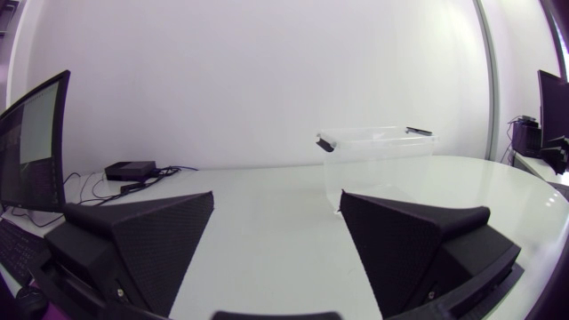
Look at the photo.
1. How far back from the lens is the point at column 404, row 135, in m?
About 0.502 m
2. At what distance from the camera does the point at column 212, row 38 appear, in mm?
About 696 mm
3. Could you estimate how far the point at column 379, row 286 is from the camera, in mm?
About 67 mm
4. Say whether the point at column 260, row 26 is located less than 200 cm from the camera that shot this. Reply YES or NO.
YES
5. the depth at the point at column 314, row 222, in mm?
About 408 mm
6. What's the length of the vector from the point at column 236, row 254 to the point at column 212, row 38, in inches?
About 29.5 in
